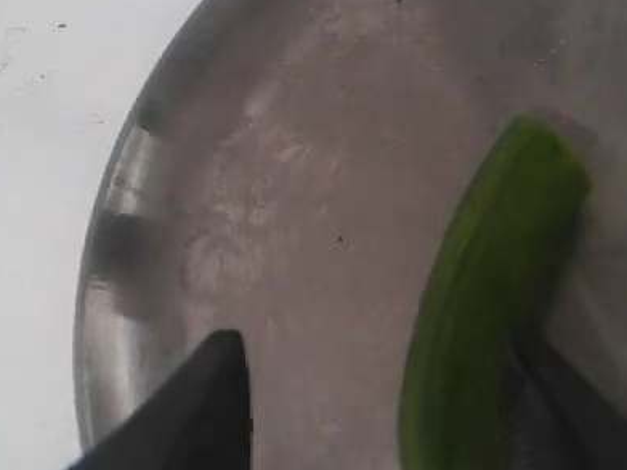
the surface at (331, 279) vs the surface at (23, 180) closest: surface at (331, 279)
the surface at (534, 68) camera range (metres): 0.209
measured depth of the surface at (5, 406) (metres): 0.236
